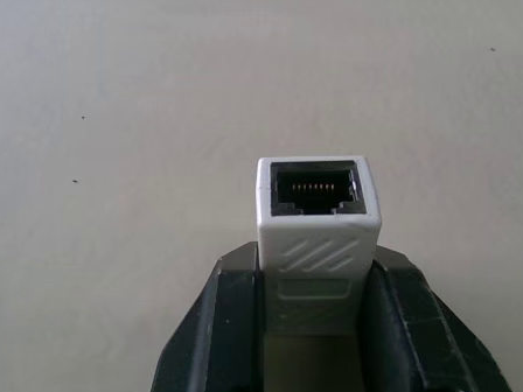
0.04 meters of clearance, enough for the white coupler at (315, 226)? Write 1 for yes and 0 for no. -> 1
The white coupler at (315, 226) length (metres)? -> around 0.035 meters
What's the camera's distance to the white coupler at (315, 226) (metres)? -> around 0.075 meters
